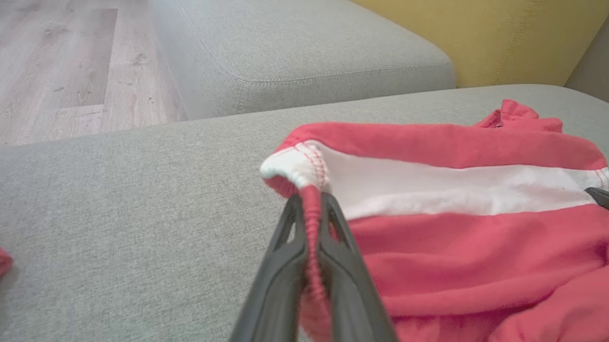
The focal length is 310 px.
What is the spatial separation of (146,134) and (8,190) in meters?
0.115

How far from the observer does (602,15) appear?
677 mm

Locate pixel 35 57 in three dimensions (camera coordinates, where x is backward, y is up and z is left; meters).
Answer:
(-1.272, 0.470, 1.111)

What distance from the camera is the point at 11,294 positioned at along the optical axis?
0.166 meters

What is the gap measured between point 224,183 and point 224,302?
0.331ft

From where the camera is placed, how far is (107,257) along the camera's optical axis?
0.189 metres

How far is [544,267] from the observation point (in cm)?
17.0

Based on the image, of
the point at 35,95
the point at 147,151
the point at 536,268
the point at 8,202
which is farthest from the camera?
the point at 35,95

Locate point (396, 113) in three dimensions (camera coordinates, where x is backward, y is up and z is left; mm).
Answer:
(-378, 71, -113)

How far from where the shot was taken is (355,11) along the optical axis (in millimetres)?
841

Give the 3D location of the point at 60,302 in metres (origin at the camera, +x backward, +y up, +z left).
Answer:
(-0.166, -0.072, 0.133)

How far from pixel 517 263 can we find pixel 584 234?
62mm

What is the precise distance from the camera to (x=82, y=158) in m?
0.269

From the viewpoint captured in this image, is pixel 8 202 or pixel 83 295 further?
pixel 8 202

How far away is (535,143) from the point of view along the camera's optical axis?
0.719 ft

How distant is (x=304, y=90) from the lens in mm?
546

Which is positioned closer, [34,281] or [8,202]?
[34,281]

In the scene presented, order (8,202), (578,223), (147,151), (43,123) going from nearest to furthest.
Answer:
(578,223)
(8,202)
(147,151)
(43,123)

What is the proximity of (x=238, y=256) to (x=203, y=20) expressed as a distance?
66.0 cm

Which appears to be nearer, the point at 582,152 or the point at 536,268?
the point at 536,268

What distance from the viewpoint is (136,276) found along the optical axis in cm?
18.0

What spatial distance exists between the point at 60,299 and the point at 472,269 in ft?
0.721

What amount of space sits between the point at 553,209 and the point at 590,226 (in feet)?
0.077
